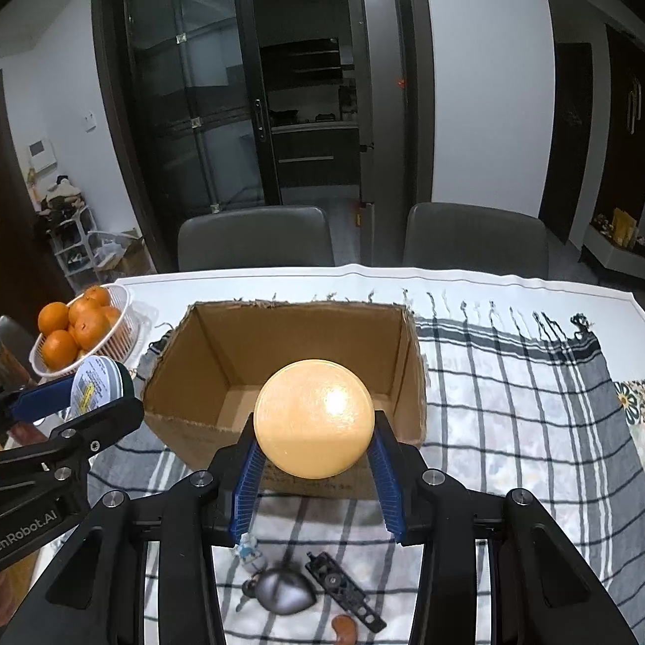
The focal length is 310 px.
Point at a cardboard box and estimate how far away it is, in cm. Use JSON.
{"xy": [224, 350], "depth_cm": 36.5}
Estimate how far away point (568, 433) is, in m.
0.30
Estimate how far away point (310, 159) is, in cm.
281.6
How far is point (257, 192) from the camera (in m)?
1.43
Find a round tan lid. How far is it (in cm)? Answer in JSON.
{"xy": [315, 411], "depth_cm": 10.1}
